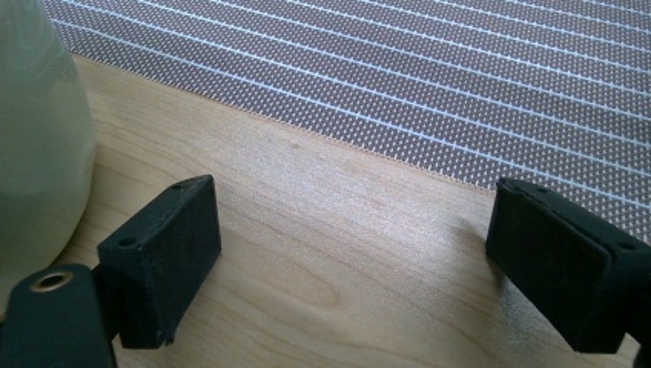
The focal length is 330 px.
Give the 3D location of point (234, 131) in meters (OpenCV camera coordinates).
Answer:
(-0.032, -0.019, 0.120)

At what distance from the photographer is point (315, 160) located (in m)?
0.114

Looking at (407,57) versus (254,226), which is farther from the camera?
(407,57)

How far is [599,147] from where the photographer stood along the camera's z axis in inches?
4.58

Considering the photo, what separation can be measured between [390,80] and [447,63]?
0.026 metres

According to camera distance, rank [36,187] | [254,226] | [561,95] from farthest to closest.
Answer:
[561,95]
[254,226]
[36,187]

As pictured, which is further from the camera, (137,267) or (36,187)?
(36,187)

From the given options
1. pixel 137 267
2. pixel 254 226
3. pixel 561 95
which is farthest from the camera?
pixel 561 95

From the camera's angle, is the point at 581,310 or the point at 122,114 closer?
the point at 581,310

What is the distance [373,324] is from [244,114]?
8.4cm

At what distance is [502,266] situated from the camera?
92mm

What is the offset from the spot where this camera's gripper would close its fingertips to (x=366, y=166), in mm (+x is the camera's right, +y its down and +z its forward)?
(5, -13, 1)

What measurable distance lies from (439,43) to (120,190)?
135 millimetres

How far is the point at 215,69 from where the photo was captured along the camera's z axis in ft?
0.437

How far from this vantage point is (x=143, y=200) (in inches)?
4.24

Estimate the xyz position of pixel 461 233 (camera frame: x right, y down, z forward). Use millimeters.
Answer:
(42, 15, 103)

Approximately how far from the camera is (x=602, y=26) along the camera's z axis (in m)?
0.144

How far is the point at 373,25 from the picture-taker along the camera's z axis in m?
0.145

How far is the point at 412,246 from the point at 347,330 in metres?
0.031

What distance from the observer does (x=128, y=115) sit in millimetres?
123

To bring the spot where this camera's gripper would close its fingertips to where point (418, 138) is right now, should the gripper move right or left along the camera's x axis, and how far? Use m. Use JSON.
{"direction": "right", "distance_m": 0.024}

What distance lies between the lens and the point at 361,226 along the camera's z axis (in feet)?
0.340

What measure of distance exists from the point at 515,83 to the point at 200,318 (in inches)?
5.45

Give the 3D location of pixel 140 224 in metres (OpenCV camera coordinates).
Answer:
(-0.036, 0.008, 0.065)

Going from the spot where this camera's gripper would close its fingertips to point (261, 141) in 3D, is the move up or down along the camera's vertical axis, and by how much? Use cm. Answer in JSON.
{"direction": "up", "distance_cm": 2.1}

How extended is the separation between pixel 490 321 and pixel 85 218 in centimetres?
12.5

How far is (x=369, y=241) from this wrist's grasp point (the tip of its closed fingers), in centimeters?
1.6
